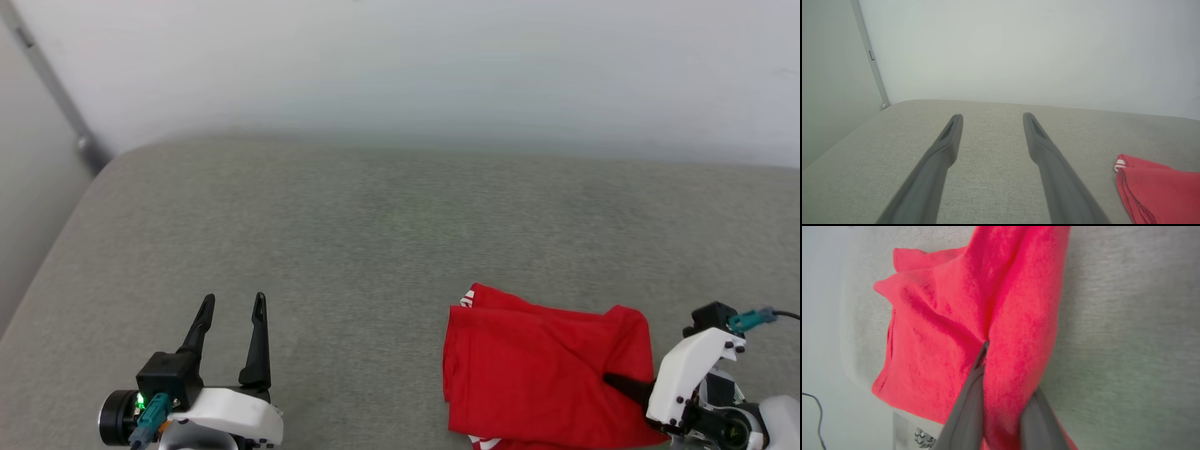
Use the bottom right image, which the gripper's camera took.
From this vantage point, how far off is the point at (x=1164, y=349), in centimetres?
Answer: 8.0 cm
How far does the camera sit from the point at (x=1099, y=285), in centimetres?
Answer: 9.4 cm
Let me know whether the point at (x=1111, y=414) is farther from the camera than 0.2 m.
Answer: No
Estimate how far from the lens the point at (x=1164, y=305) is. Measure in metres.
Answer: 0.079 m
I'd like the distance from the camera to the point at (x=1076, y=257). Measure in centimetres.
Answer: 10.0 cm
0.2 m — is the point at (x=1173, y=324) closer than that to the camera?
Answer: Yes
